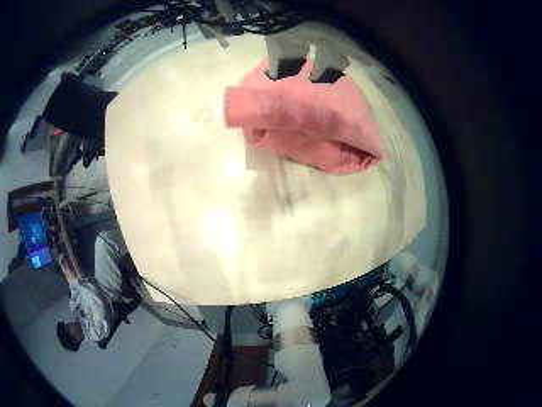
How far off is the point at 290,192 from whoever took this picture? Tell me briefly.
Depth: 8.2 inches.
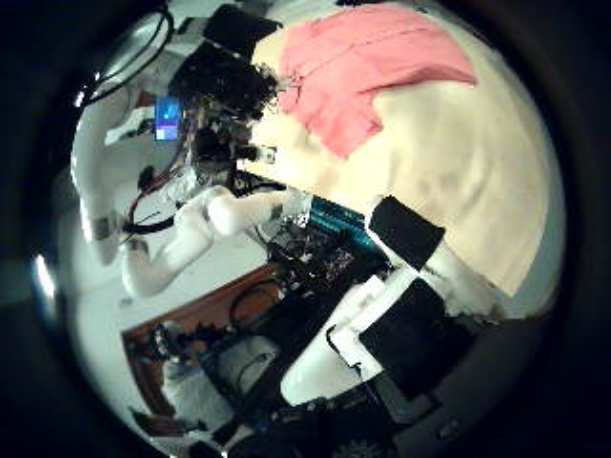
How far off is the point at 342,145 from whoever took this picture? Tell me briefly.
Depth: 13.7 inches.
